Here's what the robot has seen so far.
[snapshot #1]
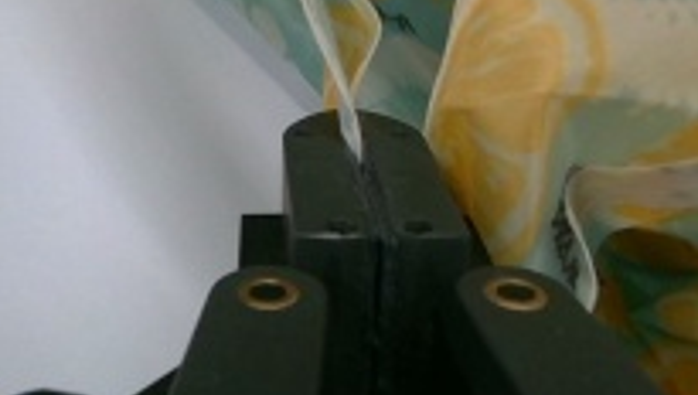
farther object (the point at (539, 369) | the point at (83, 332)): point at (83, 332)
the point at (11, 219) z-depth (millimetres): 159
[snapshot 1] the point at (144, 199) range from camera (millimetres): 164
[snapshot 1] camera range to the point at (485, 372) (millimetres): 68
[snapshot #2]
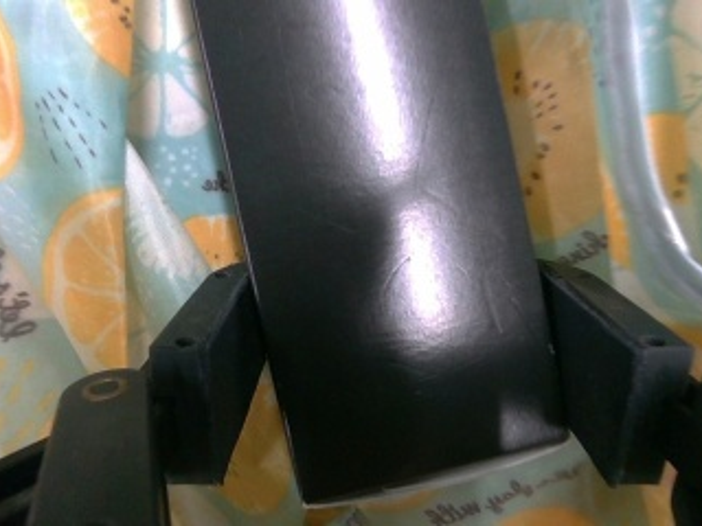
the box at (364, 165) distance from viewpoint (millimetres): 82
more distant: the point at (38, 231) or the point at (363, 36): point at (38, 231)
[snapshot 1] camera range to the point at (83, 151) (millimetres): 168
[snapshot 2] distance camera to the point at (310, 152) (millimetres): 82
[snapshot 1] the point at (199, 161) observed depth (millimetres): 169
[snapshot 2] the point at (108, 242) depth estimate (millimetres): 104
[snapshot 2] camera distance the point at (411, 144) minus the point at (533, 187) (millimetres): -24
